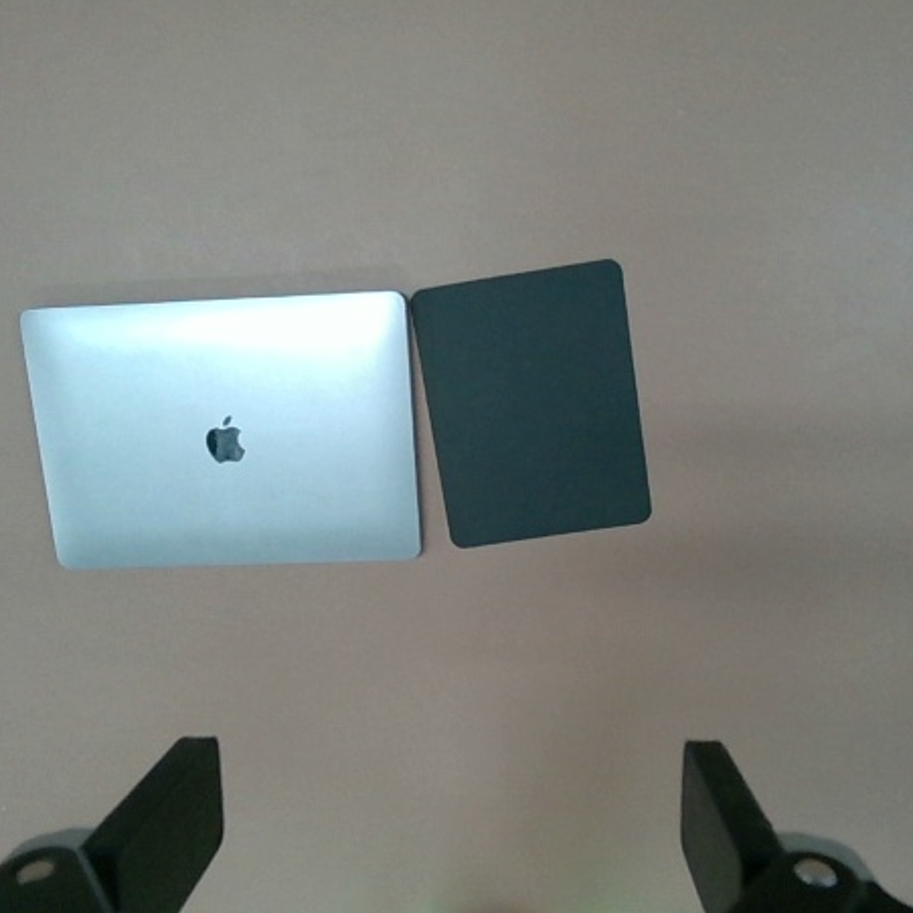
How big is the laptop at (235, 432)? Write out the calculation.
Actual size ≈ 30.6 cm
Edges: (39, 443), (411, 424)
Apparent size = √((411 - 39)² + (443 - 424)²) = 372 px
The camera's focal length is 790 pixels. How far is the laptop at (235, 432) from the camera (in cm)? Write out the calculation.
Depth = focal length × actual size / apparent size = 790 × 30.6 / 372 = 65.0 cm
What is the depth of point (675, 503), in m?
0.63
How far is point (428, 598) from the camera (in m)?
0.65
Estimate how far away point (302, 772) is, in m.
0.69
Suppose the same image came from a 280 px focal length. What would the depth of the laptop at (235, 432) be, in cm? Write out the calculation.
Depth = focal length × actual size / apparent size = 280 × 30.6 / 372 = 23.0 cm
